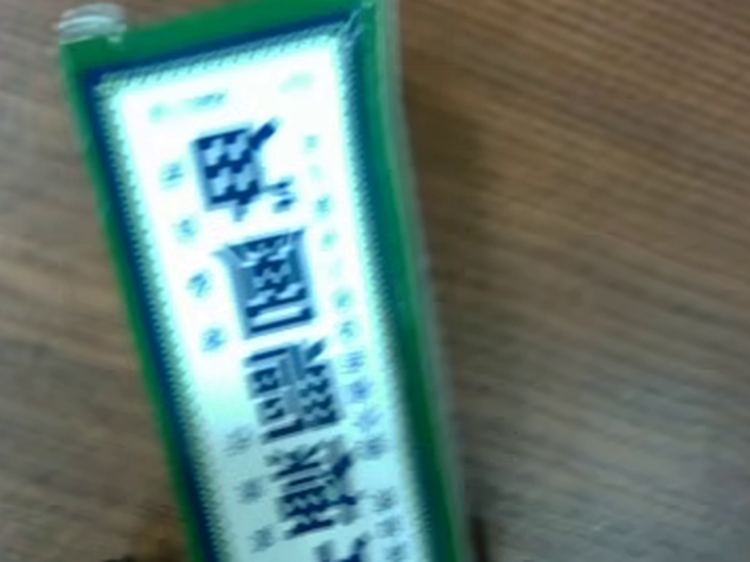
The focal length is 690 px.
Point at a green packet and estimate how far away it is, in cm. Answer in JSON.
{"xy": [237, 98], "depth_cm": 6.7}
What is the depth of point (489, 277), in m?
0.098
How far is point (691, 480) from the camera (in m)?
0.105
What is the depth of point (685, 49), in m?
0.097
